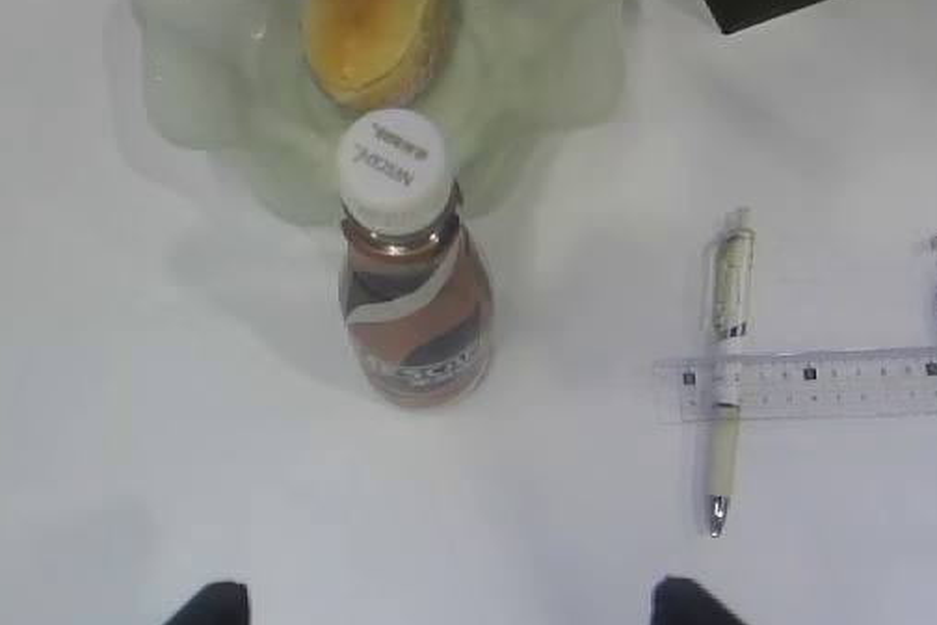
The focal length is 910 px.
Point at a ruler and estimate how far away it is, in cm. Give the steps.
Position in the image: (869, 380)
Endpoints: (838, 351), (840, 417)
Span in pixels = sqrt((840 - 838)^2 + (417 - 351)^2) = 66 px
Real span ≈ 2.8 cm
Distance from the camera = focal length * real span / span in pixels = 910 * 2.8 / 66 = 38.6 cm
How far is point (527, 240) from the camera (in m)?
0.421
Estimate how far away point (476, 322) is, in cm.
32.6
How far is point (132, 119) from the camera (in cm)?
45.0
